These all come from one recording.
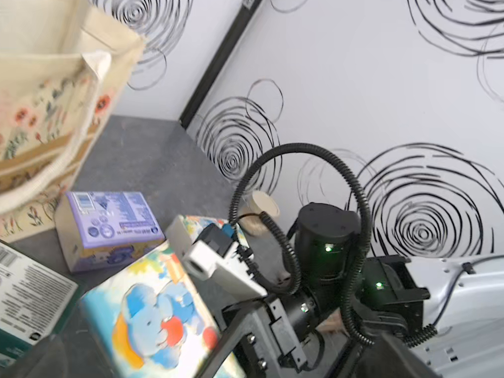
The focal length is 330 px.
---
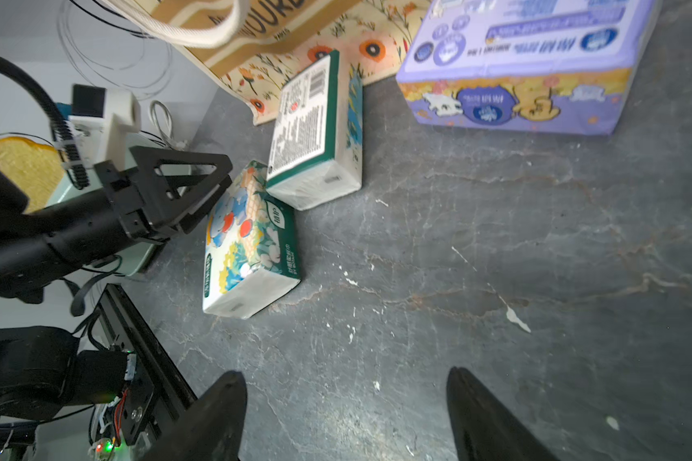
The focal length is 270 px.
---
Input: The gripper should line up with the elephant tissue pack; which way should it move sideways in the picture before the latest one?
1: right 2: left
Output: 2: left
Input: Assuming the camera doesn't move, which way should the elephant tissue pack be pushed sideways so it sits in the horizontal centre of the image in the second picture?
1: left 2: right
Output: 1: left
